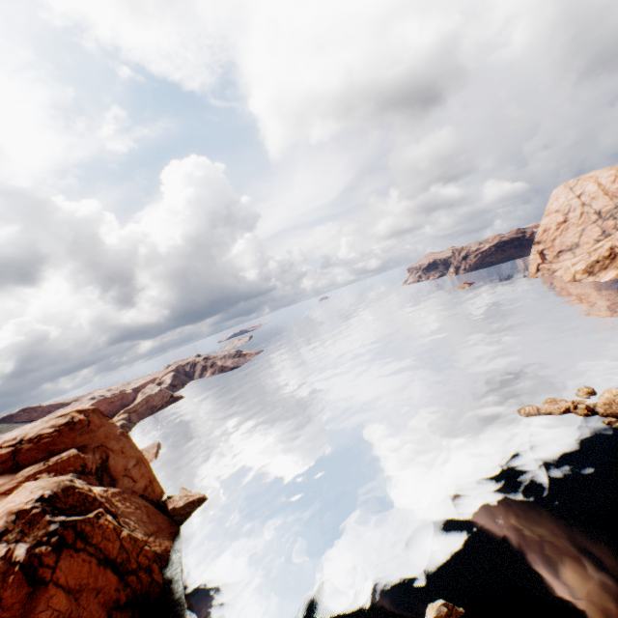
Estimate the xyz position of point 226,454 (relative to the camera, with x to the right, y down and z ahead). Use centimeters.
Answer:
(-1596, 2810, 5975)

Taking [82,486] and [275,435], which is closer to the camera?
[82,486]

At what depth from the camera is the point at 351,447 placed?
4672 cm

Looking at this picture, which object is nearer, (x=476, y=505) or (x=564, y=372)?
(x=476, y=505)

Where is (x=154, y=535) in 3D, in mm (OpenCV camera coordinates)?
(-19608, 28648, 39094)

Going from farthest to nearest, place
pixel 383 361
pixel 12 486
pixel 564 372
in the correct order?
pixel 383 361 → pixel 564 372 → pixel 12 486

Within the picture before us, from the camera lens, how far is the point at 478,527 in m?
27.4

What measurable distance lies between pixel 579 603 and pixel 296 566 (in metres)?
22.1

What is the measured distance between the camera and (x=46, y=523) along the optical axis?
26750 mm

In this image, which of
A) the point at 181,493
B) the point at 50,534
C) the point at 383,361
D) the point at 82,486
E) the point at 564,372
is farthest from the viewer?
the point at 383,361

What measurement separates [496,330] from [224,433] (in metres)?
67.4

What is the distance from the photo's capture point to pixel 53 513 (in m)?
28.2

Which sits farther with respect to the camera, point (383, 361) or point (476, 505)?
point (383, 361)

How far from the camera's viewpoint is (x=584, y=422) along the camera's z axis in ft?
114

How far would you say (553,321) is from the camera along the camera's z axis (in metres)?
65.6

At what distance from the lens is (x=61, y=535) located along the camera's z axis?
2636 centimetres

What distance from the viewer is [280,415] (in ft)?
227

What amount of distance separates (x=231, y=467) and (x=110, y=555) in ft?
84.6

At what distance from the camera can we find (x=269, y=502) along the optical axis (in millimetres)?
41031

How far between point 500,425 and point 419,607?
2432cm

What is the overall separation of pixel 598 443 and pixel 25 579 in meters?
51.8

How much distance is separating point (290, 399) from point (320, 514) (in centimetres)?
4182

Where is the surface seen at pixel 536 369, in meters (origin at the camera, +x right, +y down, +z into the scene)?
(36.41, 9.66, 49.47)
